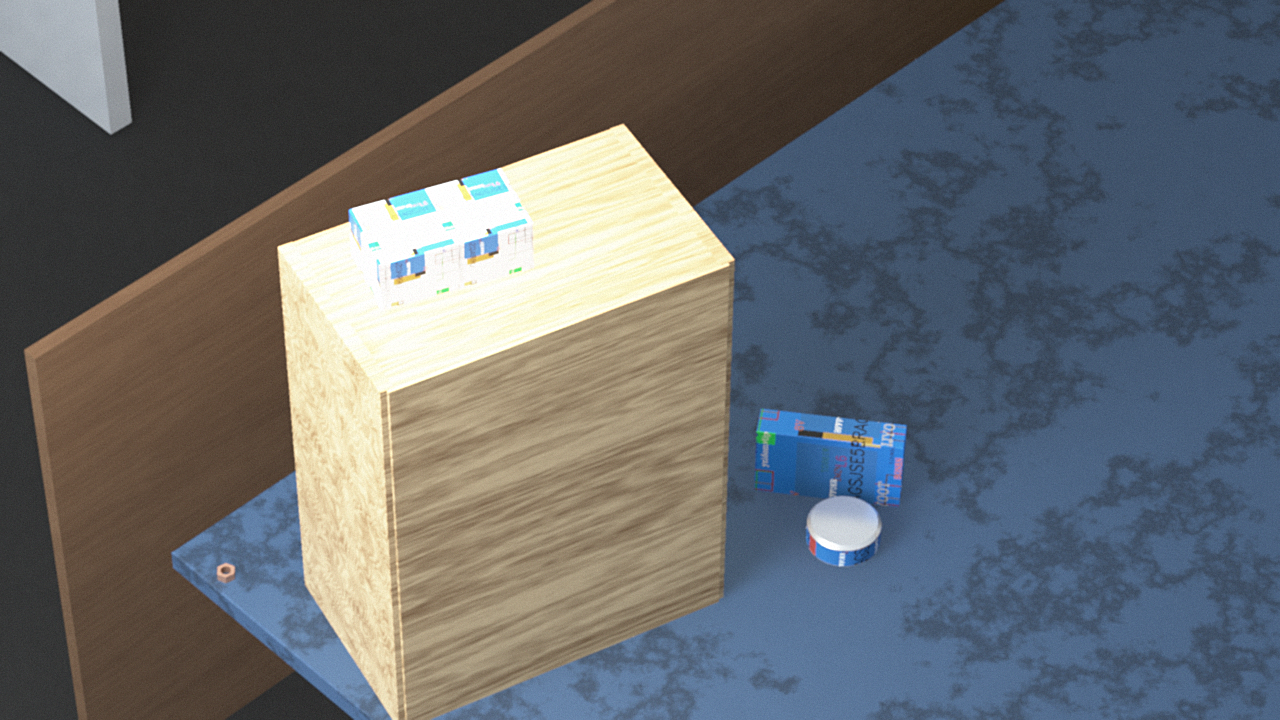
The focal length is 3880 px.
- range the surface at <685, 19> to the box seen at <441, 239>: 114 cm
- range the surface at <688, 645> to the can seen at <843, 531>: 23 cm
- range the surface at <677, 442> to the nut seen at <226, 576>: 58 cm
- range the surface at <430, 79> to the surface at <378, 417>: 215 cm
- range the surface at <896, 29> to the surface at <1213, 2>: 48 cm
- estimated depth of the nut seen at <226, 576>: 440 cm
- camera distance difference the surface at <896, 29> vs the box seen at <441, 239>: 146 cm
